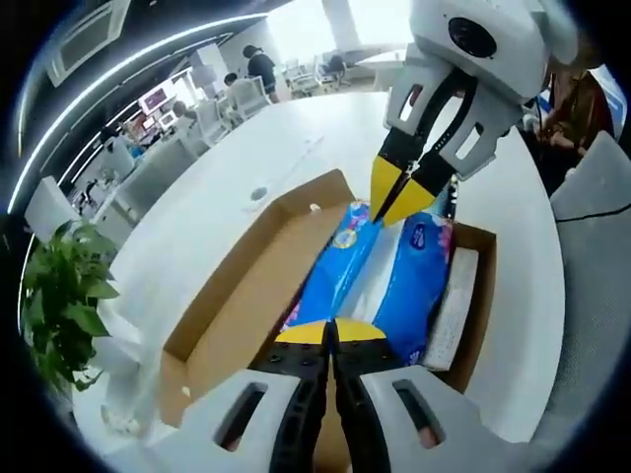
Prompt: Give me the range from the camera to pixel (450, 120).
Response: 18.1 in

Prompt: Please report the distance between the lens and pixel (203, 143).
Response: 81.0 in

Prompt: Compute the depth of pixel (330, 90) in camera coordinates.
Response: 140.7 in

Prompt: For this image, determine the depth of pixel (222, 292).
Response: 10.3 in

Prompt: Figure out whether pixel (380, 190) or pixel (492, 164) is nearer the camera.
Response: pixel (380, 190)

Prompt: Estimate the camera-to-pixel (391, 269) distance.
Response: 5.2 in

